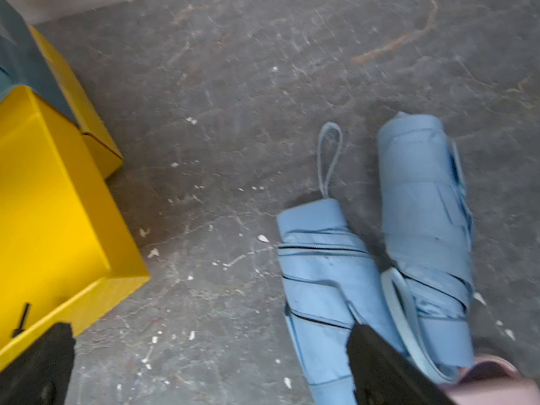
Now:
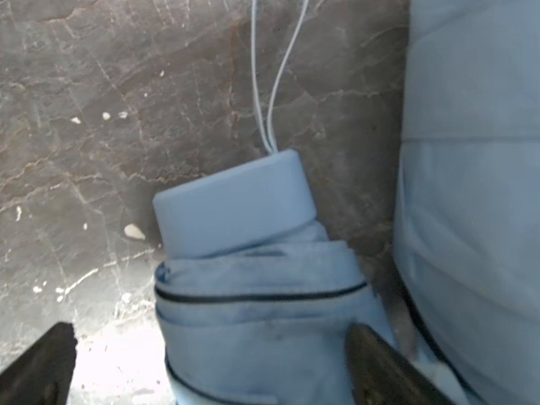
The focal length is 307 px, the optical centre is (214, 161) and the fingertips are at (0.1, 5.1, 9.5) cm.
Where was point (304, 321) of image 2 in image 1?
[341, 257]
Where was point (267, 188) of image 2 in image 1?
[324, 209]
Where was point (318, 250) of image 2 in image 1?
[346, 235]
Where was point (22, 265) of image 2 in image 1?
[209, 251]
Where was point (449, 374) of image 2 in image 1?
[398, 272]
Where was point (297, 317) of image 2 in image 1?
[338, 255]
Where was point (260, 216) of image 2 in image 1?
[322, 220]
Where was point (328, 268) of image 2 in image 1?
[351, 241]
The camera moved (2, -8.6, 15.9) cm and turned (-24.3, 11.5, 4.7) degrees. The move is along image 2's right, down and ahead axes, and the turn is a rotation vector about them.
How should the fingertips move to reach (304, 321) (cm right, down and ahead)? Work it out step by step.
Same point in image 1: (341, 257)
Lens distortion: small
With the camera's turn undone = (341, 257) rotated by (24.3, -11.5, -4.7) degrees = (272, 114)
Shift in y = 114 - 321 = -207 px
Pixels from centre = 114 - 161 = -47 px
Depth = (focal length · move down - pixels from centre · move ahead) / shift = (307 · (-8.6) - (-47) · 15.9) / (-207) = (-2640.2 - (-747.3)) / (-207) = -1892.9 / (-207) = 9.1 cm
Right of the camera ≈ 2.7 cm
Down from the camera ≈ 4.4 cm
From the fingertips = (right, down, depth) - fingertips = (2.7, 4.4, 9.1) - (0.1, 5.1, 9.5) = (2.6, -0.7, -0.4) cm
Would closing now pinch that exact spot? maybe
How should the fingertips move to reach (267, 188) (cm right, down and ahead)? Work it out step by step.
Same point in image 1: (324, 209)
Lens distortion: small
With the camera's turn undone = (324, 209) rotated by (24.3, -11.5, -4.7) degrees = (258, 70)
Shift in y = 70 - 188 = -118 px
Pixels from centre = 70 - 161 = -91 px
Depth = (focal length · move down - pixels from centre · move ahead) / shift = (307 · (-8.6) - (-91) · 15.9) / (-118) = (-2640.2 - (-1446.9)) / (-118) = -1193.3 / (-118) = 10.1 cm
Right of the camera = (x - centre x) · depth / focal length = (267 - 214) · 10.1 / 307 = 1.7 cm
Down from the camera = (y - centre y) · depth / focal length = (188 - 161) · 10.1 / 307 = 0.9 cm
From the fingertips = (right, down, depth) - fingertips = (1.7, 0.9, 10.1) - (0.1, 5.1, 9.5) = (1.6, -4.2, 0.6) cm
Would closing now pinch that exact spot? no
